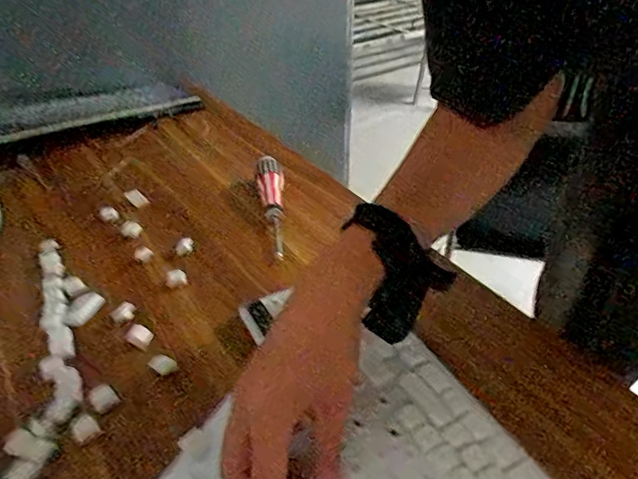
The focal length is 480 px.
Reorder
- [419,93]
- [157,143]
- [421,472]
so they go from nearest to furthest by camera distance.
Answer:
[421,472] → [157,143] → [419,93]

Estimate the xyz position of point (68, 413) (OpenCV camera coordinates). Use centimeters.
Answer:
(-20.0, 13.9, 38.5)

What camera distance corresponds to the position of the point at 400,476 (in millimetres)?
326

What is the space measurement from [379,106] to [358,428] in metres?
2.650

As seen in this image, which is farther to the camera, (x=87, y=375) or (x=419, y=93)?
(x=419, y=93)

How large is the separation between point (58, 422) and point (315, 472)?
209 millimetres

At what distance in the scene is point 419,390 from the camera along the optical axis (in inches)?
14.96

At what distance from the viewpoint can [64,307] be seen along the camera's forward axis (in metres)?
0.479

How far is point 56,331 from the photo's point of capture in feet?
1.478

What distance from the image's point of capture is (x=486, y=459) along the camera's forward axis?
13.17 inches

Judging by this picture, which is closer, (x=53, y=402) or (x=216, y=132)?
(x=53, y=402)

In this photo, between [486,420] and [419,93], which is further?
[419,93]

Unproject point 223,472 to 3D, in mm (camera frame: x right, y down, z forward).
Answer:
(-63, 152, 314)

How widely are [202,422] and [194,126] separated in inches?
23.00

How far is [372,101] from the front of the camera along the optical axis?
2.817 meters

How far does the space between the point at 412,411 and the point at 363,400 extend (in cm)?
3.8

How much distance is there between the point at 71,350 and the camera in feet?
1.419

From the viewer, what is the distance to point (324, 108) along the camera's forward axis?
0.869 metres

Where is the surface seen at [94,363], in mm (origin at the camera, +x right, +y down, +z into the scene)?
(-197, 109, 423)

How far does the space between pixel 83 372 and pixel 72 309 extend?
8.8cm

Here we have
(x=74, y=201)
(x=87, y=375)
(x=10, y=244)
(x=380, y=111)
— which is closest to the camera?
(x=87, y=375)

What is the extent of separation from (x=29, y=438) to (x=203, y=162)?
0.562m

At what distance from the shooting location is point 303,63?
2.528 ft
